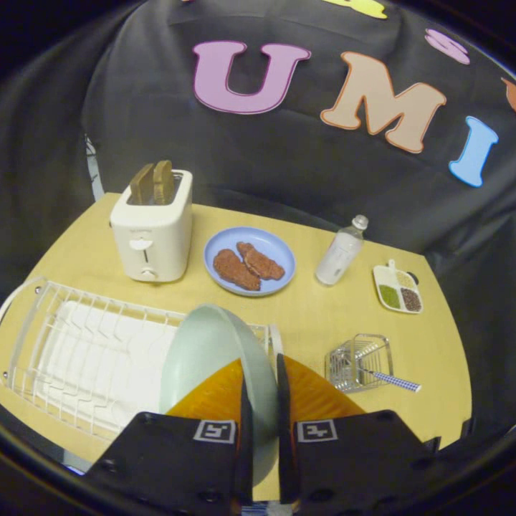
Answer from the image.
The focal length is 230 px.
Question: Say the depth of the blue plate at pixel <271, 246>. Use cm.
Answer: 57.3 centimeters.

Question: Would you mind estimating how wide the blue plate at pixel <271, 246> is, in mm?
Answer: 204 millimeters.

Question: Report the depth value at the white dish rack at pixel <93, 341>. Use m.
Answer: 0.297 meters.

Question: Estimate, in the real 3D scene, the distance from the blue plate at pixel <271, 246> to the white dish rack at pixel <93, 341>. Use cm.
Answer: 46.0 centimeters.

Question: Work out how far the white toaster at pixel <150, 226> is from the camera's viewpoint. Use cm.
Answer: 32.7 centimeters.

